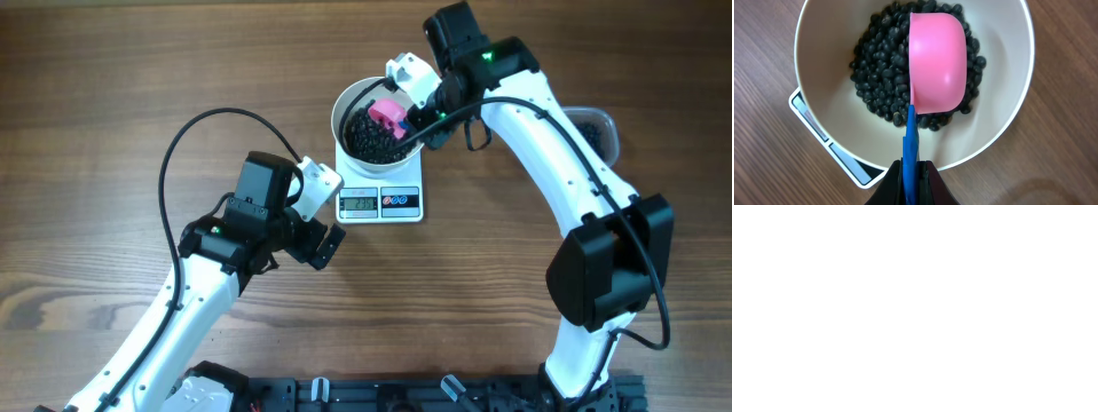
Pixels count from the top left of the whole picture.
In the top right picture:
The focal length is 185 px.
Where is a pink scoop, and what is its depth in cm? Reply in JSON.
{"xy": [938, 63], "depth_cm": 12.0}
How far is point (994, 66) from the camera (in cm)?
15.9
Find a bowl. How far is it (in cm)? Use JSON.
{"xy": [811, 97], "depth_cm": 14.0}
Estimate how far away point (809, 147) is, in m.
0.249
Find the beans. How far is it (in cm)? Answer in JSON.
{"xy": [879, 75], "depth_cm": 18.0}
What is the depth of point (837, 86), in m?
0.173
